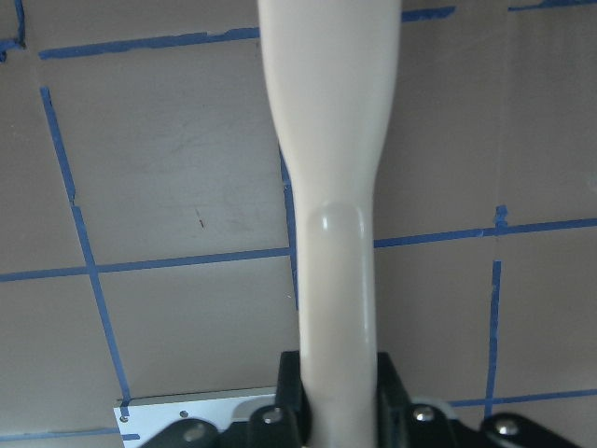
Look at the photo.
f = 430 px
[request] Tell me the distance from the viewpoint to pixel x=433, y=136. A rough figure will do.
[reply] About 18 in
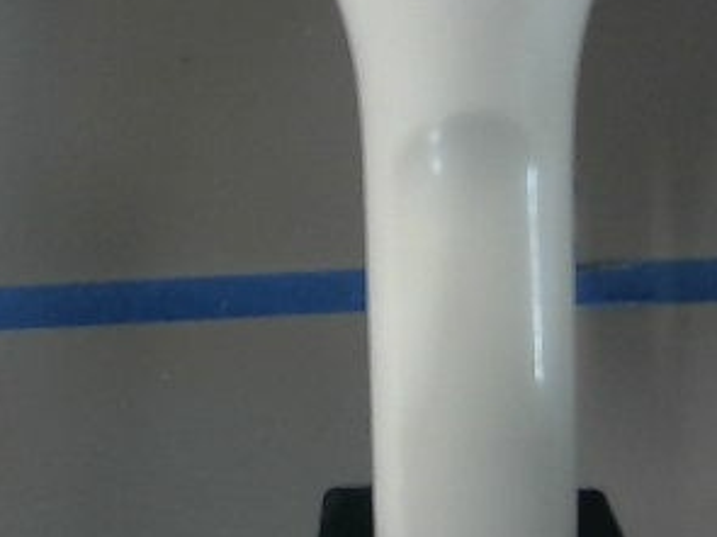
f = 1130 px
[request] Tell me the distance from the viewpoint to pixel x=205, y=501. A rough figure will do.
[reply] About 10 in
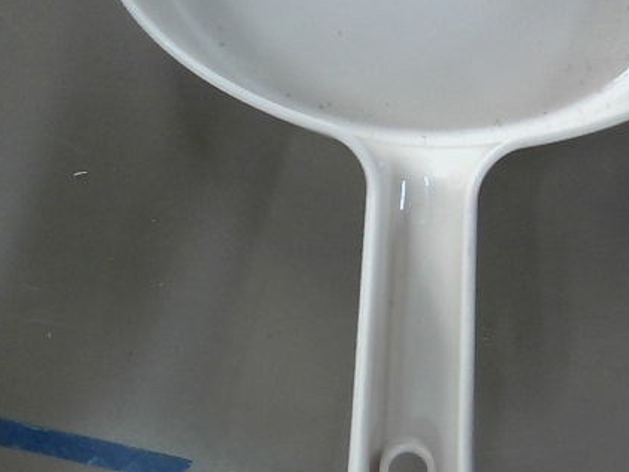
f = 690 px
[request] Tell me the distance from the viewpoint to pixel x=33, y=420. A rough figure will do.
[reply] About 10 in
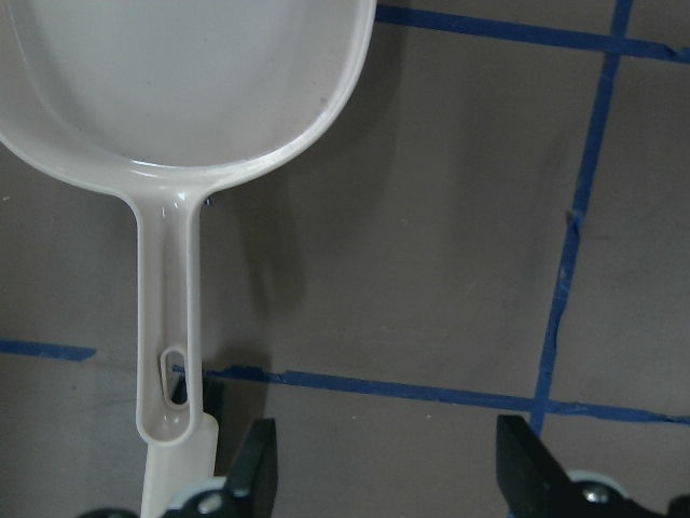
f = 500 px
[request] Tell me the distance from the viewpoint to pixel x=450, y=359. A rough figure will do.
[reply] About 14 in
